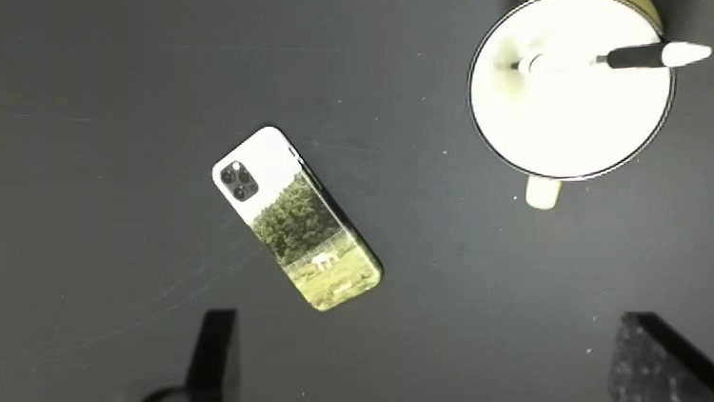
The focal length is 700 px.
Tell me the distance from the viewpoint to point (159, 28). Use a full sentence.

Point (159, 28) lies at roughly 53.2 cm from the camera.

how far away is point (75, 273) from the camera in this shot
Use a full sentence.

The camera is separated from point (75, 273) by 68.9 cm.

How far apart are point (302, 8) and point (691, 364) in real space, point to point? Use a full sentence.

Measured in 3D, the distance from point (302, 8) to point (691, 364) is 40.0 cm.

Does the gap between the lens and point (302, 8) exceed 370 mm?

Yes

